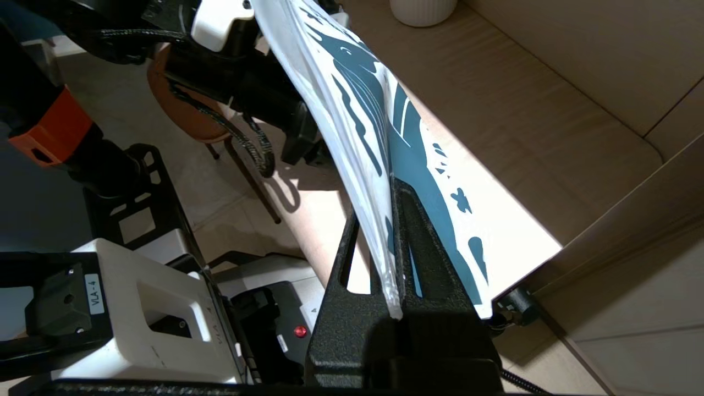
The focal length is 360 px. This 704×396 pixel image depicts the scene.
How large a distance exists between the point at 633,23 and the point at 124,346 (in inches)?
20.80

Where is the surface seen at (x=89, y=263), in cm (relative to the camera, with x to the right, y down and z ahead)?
(-25.1, 6.0, 32.7)

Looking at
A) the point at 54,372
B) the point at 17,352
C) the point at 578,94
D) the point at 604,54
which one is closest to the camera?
the point at 17,352

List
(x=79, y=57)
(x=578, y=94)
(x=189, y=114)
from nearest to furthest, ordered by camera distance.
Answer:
(x=578, y=94) → (x=189, y=114) → (x=79, y=57)

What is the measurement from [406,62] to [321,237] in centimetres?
25.3

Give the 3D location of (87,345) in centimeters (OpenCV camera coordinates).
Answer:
(-22.2, 12.0, 28.6)

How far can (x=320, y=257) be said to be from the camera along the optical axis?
0.373m

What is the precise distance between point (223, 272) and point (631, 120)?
2.954 ft

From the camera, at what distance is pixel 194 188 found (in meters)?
1.364

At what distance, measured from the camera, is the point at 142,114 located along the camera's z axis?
1.590m

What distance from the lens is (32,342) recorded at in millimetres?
260

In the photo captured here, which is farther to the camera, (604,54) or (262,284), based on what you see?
(262,284)

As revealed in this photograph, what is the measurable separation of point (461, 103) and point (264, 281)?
680mm

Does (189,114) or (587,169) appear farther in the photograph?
(189,114)

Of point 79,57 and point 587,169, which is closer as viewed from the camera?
point 587,169

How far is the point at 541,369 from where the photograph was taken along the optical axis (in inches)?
37.13

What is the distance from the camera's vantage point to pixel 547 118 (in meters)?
0.393

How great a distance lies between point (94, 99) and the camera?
168.5cm

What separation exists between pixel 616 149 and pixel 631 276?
0.985ft

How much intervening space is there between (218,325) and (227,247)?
747mm

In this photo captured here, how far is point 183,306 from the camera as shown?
487 millimetres

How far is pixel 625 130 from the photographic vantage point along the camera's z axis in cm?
37.3

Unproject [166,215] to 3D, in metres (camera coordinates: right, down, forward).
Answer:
(-0.332, 0.028, 0.615)
